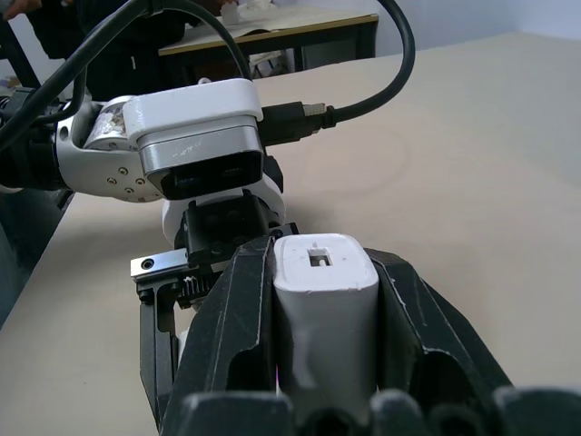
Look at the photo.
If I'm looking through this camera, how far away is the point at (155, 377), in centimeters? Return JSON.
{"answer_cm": 12.5}
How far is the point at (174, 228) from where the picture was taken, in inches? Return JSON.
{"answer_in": 6.9}
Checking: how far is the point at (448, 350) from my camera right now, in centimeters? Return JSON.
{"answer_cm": 5.9}
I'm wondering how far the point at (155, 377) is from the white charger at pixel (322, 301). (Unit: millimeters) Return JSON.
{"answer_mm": 87}
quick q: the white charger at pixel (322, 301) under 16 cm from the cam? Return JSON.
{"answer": true}
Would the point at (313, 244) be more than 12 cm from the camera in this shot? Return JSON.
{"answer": false}
